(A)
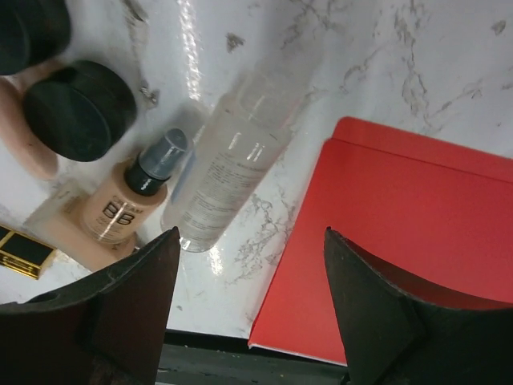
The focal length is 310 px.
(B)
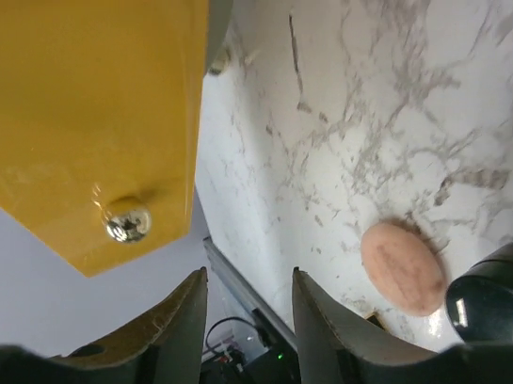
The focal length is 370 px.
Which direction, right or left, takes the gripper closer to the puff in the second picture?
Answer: right
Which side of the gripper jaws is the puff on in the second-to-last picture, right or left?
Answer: left
